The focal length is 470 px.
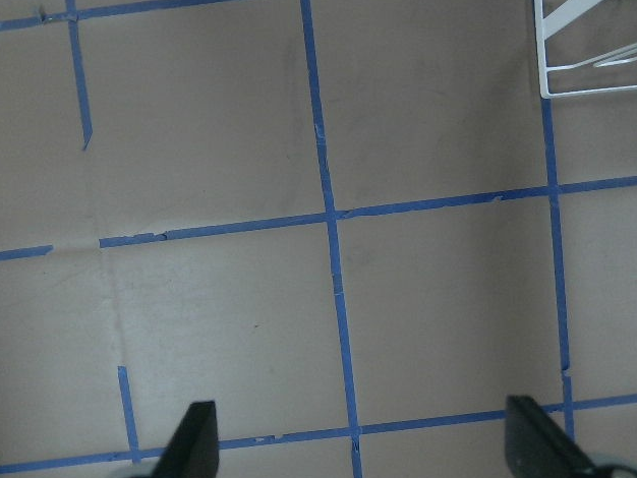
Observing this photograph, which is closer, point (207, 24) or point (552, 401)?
point (207, 24)

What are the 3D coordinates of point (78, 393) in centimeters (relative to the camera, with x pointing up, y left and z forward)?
(-17.1, 26.6, 52.6)

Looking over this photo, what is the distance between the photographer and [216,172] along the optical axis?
502 millimetres

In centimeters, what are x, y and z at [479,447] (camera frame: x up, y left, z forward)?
(-23.3, -18.0, 52.5)

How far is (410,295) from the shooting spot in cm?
51.1

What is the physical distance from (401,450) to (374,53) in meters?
0.431

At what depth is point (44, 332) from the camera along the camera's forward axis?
521 millimetres

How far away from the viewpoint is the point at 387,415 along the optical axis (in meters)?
0.524

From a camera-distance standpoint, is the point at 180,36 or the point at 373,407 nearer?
the point at 180,36

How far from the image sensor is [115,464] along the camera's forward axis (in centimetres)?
53.3

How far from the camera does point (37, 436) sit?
1.744 feet

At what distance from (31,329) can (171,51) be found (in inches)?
13.27

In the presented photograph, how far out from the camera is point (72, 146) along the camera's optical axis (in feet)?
1.647

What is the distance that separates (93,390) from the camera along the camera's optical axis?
526mm

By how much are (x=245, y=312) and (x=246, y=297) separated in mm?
17

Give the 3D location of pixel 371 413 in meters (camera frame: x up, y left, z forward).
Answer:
(-0.193, -0.059, 0.524)

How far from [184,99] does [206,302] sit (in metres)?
0.217

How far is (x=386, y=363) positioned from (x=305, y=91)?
0.305 meters

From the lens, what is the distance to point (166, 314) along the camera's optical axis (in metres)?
0.517

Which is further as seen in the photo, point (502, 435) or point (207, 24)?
point (502, 435)

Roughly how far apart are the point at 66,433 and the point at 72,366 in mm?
79
